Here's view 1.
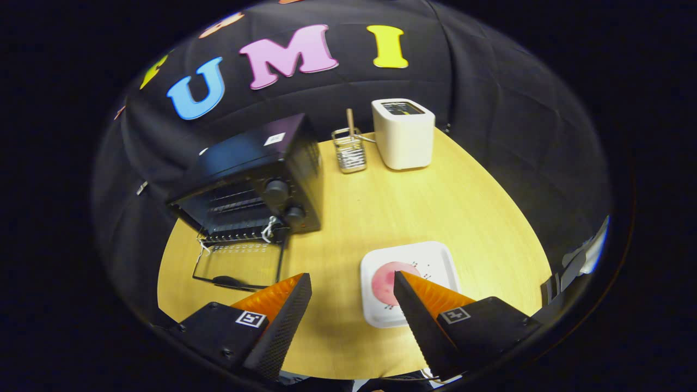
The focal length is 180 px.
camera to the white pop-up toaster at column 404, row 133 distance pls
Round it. 36 cm.
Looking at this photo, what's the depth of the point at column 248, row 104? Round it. 52 cm.
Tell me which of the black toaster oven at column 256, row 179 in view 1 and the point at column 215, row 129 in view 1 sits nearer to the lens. The black toaster oven at column 256, row 179 in view 1.
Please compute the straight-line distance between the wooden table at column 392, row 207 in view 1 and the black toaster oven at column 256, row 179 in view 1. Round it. 27 cm.
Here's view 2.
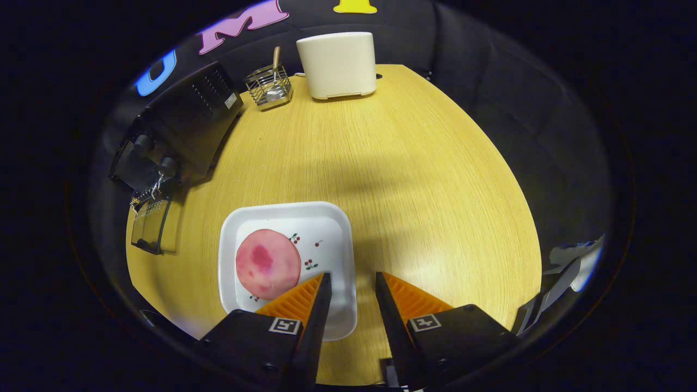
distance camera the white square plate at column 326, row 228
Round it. 18 cm.
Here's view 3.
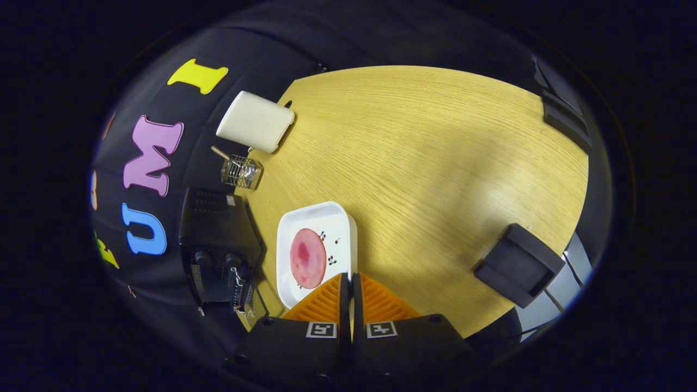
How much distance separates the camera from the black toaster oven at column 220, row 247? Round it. 26 cm.
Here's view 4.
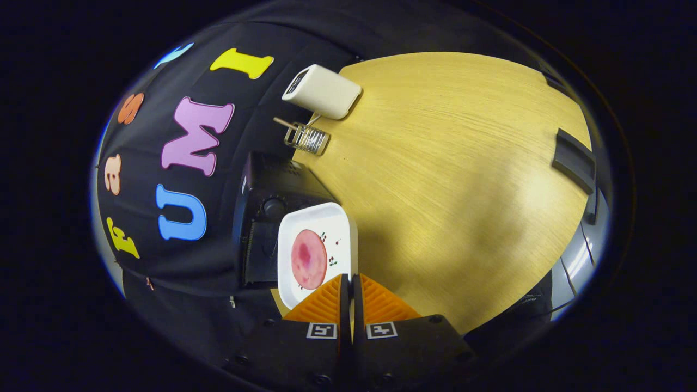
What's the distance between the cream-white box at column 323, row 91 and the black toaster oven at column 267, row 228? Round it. 37 cm.
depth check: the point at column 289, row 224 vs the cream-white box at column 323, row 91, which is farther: The cream-white box at column 323, row 91.
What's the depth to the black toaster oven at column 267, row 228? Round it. 30 cm.
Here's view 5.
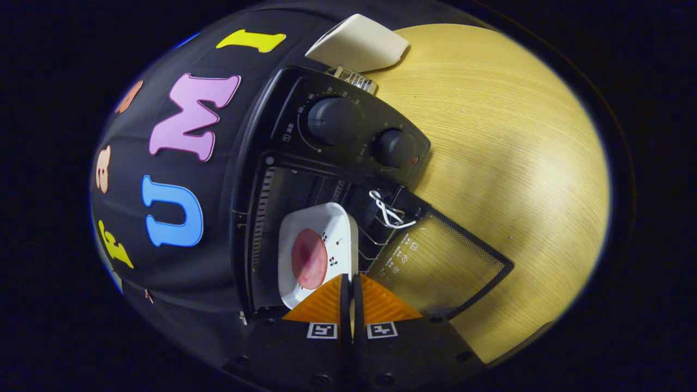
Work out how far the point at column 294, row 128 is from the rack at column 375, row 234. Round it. 16 cm.
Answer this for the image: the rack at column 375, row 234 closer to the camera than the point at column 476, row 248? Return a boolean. False
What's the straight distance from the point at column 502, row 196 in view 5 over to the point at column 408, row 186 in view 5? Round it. 10 cm.
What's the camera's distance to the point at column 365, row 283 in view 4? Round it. 12 cm.
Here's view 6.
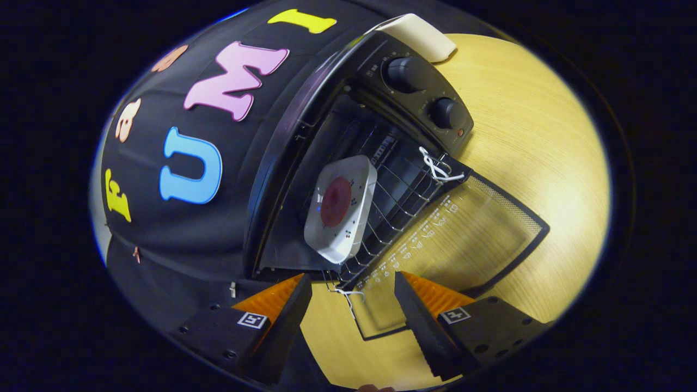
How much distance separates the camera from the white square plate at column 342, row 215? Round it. 22 cm.
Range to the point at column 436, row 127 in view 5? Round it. 19 cm.
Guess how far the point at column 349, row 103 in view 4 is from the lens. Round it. 39 cm.
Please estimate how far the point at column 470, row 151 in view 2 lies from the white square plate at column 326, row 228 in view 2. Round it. 25 cm.
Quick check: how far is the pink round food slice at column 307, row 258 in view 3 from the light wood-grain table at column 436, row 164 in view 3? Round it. 19 cm.
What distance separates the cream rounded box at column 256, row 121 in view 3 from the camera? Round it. 30 cm.
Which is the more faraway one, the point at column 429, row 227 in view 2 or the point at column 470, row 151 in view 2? The point at column 470, row 151 in view 2.
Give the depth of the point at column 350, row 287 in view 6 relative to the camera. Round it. 26 cm.
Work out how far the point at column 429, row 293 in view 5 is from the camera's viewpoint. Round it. 16 cm.
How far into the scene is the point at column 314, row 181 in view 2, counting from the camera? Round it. 21 cm.
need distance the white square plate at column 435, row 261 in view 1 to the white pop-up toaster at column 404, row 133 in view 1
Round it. 31 cm.
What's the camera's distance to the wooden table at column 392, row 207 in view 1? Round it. 37 cm.
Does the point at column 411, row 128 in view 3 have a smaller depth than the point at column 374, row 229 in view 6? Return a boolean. True
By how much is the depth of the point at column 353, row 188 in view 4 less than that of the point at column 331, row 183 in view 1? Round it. 9 cm.
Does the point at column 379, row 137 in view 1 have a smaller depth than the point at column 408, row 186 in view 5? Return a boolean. False
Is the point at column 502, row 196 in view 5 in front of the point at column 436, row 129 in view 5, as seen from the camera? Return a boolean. True
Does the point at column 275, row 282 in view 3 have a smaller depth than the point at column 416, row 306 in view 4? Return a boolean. False
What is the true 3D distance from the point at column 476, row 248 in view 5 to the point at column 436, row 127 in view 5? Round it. 17 cm.
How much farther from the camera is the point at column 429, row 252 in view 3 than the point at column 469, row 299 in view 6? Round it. 8 cm.
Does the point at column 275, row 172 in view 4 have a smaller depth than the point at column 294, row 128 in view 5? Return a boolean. False
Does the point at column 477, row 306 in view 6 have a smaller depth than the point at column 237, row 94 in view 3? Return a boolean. True
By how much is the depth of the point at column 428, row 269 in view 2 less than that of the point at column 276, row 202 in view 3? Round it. 18 cm.
